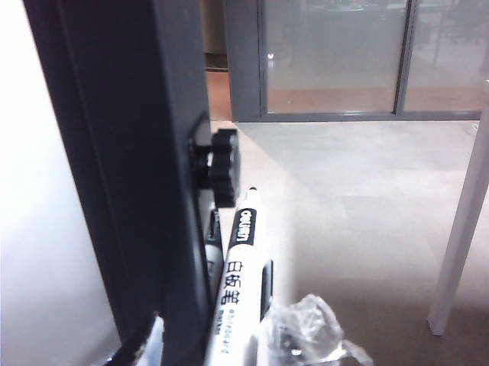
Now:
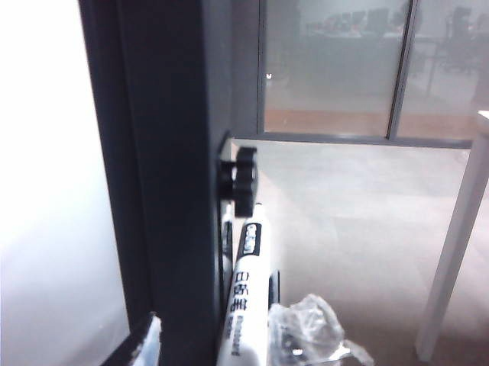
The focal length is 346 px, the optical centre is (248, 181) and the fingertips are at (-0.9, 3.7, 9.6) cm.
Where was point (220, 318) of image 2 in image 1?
[208, 312]
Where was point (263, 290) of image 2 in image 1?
[257, 282]
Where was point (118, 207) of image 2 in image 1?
[89, 207]
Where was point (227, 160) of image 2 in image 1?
[203, 145]
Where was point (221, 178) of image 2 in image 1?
[196, 164]
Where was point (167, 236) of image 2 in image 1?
[140, 230]
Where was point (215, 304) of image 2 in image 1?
[198, 298]
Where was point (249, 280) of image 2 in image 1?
[242, 271]
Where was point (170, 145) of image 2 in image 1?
[130, 132]
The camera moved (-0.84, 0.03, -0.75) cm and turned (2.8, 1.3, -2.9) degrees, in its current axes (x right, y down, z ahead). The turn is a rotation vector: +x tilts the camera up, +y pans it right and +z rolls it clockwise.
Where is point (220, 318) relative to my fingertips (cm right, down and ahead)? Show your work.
In image 1: (208, 312)
Lens distortion: small
With the camera's turn undone = (208, 312) rotated by (-2.8, -1.3, 2.9) degrees = (192, 330)
Disparity in x = 192 − 220 = -28 px
Pixels from centre = 192 − 248 = -56 px
Depth = (focal length × move right − pixels from centre × move ahead) / disparity = (346 × (-0.84) − (-56) × (-0.75)) / (-28) = (-290.64 − 42) / (-28) = -332.64 / (-28) = 11.9 cm
Right of the camera = (x − centre x) × depth / focal length = (220 − 248) × 11.9 / 346 = -1.0 cm
Down from the camera = (y − centre y) × depth / focal length = (318 − 181) × 11.9 / 346 = 4.7 cm
From the fingertips = (right, down, depth) − fingertips = (-1.0, 4.7, 11.9) − (-0.9, 3.7, 9.6) = (-0.1, 1.0, 2.3) cm
Between the fingers? no
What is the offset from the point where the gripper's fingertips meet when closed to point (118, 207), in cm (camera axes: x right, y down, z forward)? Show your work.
In image 1: (89, 207)
Lens distortion: small
With the camera's turn undone = (89, 207) rotated by (-2.8, -1.3, 2.9) degrees = (77, 216)
Disparity in x = 77 − 118 = -41 px
Pixels from centre = 77 − 248 = -171 px
Depth = (focal length × move right − pixels from centre × move ahead) / disparity = (346 × (-0.84) − (-171) × (-0.75)) / (-41) = (-290.64 − 128.25) / (-41) = -418.89 / (-41) = 10.2 cm
Right of the camera = (x − centre x) × depth / focal length = (118 − 248) × 10.2 / 346 = -3.8 cm
Down from the camera = (y − centre y) × depth / focal length = (207 − 181) × 10.2 / 346 = 0.8 cm
From the fingertips = (right, down, depth) − fingertips = (-3.8, 0.8, 10.2) − (-0.9, 3.7, 9.6) = (-2.9, -2.9, 0.6) cm
Between the fingers? no
